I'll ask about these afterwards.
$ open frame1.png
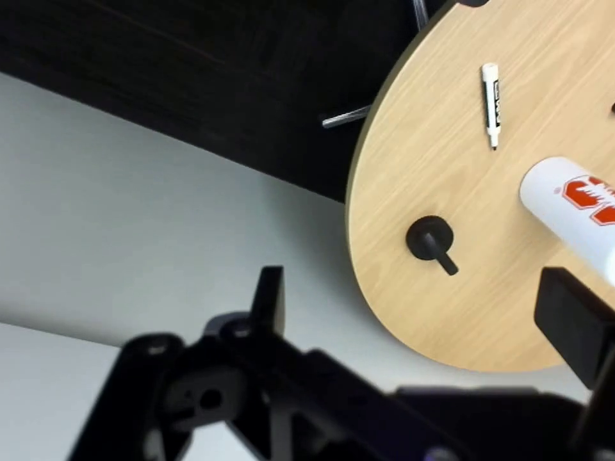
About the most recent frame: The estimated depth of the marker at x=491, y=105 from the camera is 60.0 cm.
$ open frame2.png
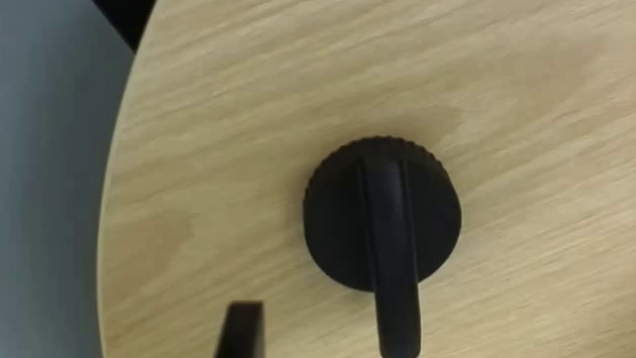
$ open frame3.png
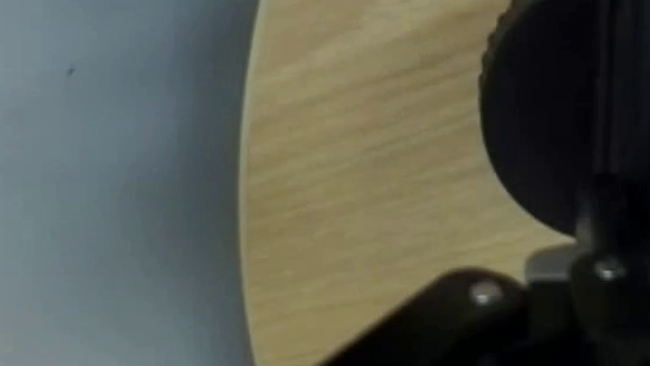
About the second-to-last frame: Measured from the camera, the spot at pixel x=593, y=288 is 35.8 cm away.
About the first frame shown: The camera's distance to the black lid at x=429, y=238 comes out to 65.5 cm.
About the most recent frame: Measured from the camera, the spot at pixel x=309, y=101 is 29.0 cm away.
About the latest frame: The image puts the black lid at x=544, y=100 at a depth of 19.2 cm.
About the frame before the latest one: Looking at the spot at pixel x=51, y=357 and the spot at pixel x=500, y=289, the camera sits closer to the spot at pixel x=500, y=289.
